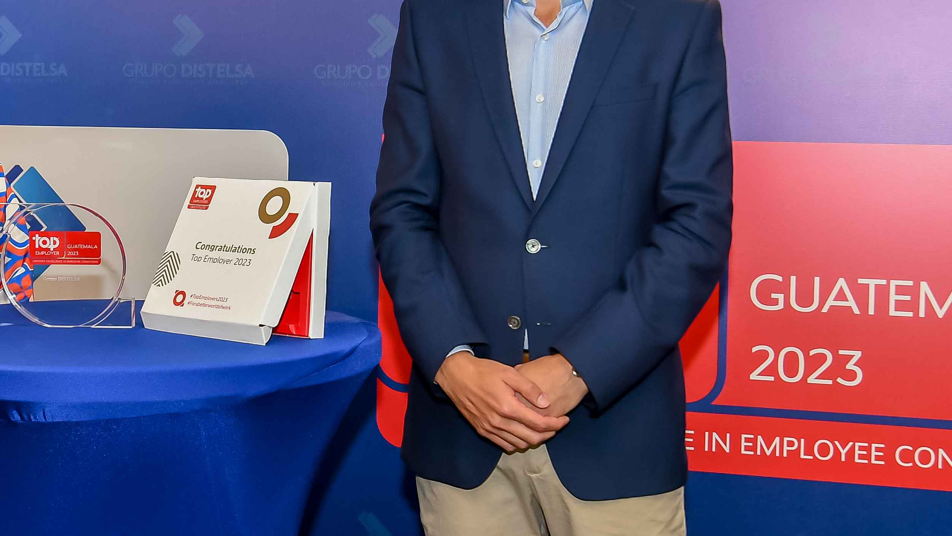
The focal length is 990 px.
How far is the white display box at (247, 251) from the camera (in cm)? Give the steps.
Endpoints: (143, 302), (325, 302)
Real size ≈ 27.7 cm
Apparent size = 325 − 143 = 182 px
Distance from the camera = focal length × real size ÷ apparent size = 990 × 27.7 ÷ 182 = 150.7 cm
